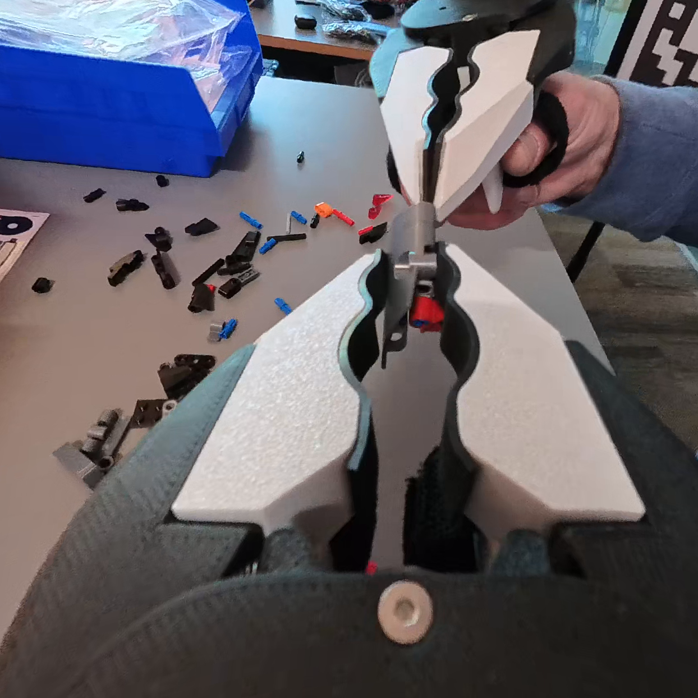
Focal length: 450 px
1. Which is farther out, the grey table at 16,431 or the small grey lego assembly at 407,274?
The grey table
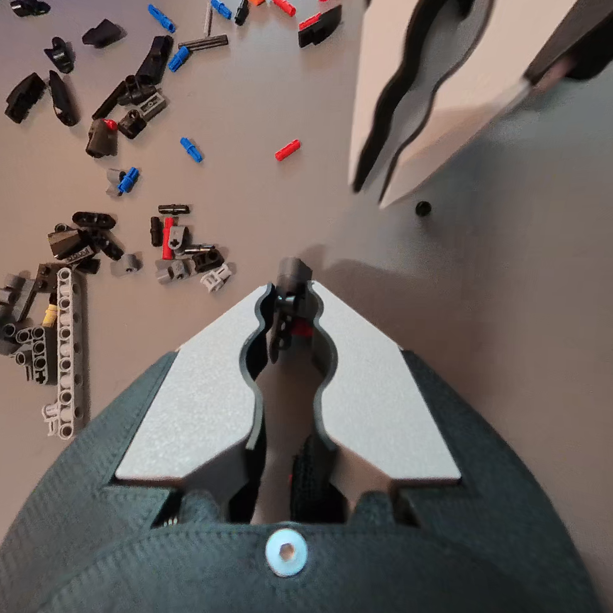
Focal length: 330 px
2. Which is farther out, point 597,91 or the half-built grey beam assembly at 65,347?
Point 597,91
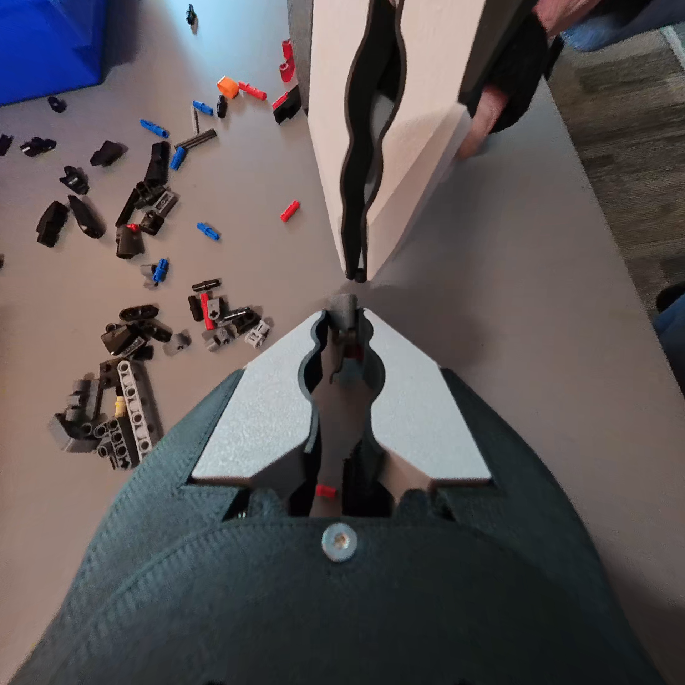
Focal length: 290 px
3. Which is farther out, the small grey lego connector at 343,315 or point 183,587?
The small grey lego connector at 343,315
